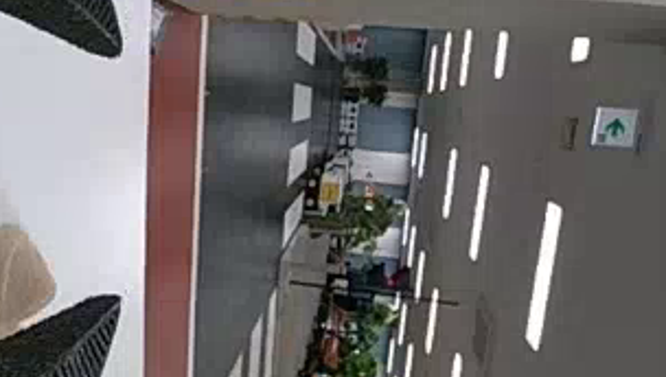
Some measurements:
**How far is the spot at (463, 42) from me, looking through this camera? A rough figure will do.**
Roughly 888 cm

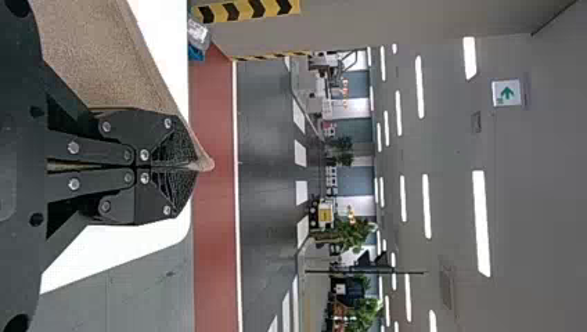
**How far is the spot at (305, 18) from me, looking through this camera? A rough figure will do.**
Roughly 220 cm

